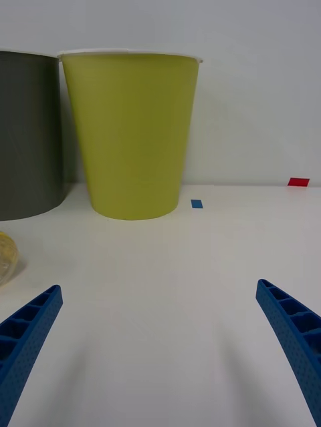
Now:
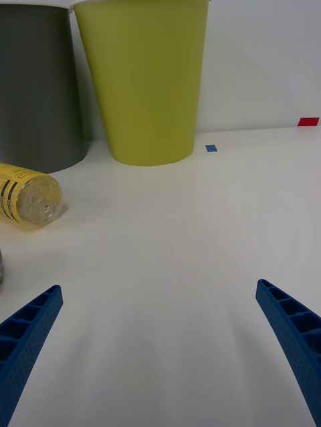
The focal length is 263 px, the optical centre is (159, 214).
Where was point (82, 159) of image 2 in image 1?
[59, 203]
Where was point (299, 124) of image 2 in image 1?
[289, 184]
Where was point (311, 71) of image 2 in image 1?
[301, 135]
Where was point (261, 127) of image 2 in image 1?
[251, 184]
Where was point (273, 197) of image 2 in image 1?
[258, 272]
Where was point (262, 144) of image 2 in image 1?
[250, 203]
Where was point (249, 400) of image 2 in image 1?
out of view
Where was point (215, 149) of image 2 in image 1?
[201, 206]
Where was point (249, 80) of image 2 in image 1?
[240, 137]
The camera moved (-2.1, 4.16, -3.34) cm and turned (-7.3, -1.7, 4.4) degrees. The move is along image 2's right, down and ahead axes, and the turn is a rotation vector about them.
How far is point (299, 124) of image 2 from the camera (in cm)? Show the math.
Same point in image 1: (289, 184)
Lens distortion: small
Corrected for the turn = (289, 184) rotated by (7.3, 1.7, -4.4) degrees = (298, 138)
Disparity in y = 138 − 124 = 14 px
Pixels from centre = 138 − 214 = -76 px
Depth = (focal length × move down − pixels from centre × move ahead) ÷ disparity = (263 × 4.16 − (-76) × (-3.34)) ÷ 14 = (1094.08 − 253.84) ÷ 14 = 840.24 ÷ 14 = 60.0 cm
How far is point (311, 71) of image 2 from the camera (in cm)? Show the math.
Same point in image 1: (301, 135)
Lens distortion: small
Corrected for the turn = (301, 135) rotated by (7.3, 1.7, -4.4) degrees = (311, 83)
Disparity in y = 83 − 71 = 12 px
Pixels from centre = 83 − 214 = -131 px
Depth = (focal length × move down − pixels from centre × move ahead) ÷ disparity = (263 × 4.16 − (-131) × (-3.34)) ÷ 12 = (1094.08 − 437.54) ÷ 12 = 656.54 ÷ 12 = 54.7 cm
